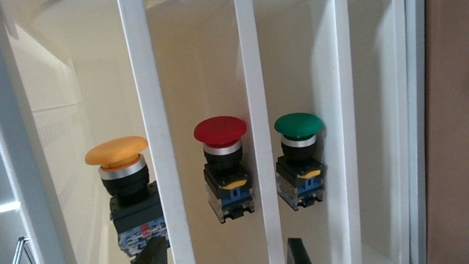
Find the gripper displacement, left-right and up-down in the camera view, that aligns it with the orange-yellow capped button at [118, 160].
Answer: left 67 mm, up 52 mm
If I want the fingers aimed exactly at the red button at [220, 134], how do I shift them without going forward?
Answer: left 7 mm, up 66 mm
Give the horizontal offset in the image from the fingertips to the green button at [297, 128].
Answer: right 52 mm
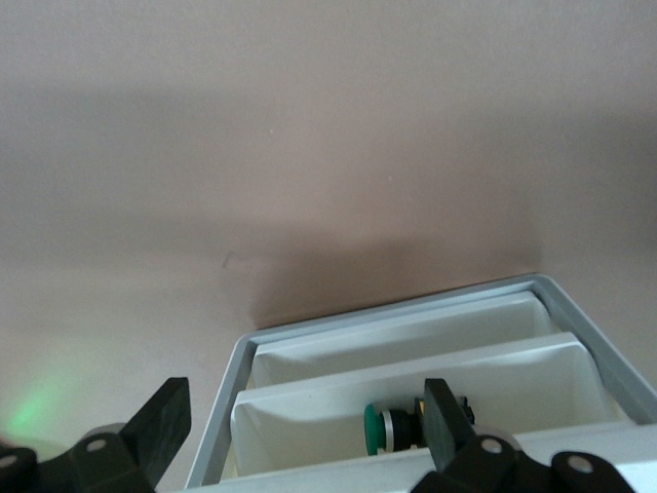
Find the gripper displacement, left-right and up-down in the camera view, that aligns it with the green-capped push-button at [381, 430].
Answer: right 46 mm, down 77 mm
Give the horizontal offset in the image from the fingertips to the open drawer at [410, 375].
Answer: right 66 mm
